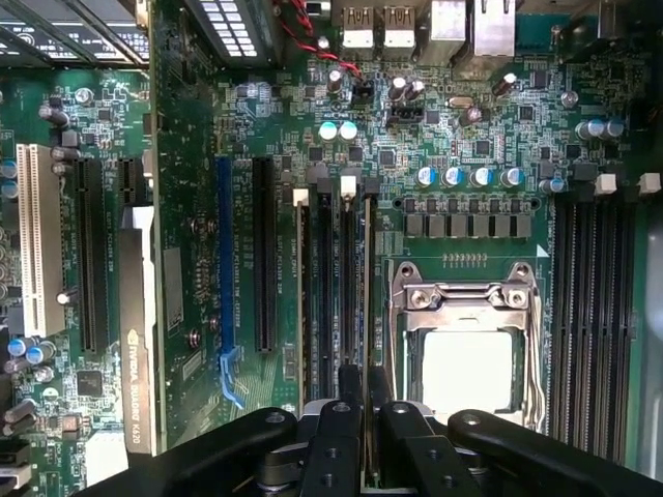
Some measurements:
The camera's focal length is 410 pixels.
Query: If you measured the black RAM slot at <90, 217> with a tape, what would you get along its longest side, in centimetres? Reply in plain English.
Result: The maximum extent of the black RAM slot at <90, 217> is roughly 8.8 cm.
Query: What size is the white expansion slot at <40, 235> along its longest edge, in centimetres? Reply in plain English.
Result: A ruler laid along the white expansion slot at <40, 235> would read about 8.4 cm.
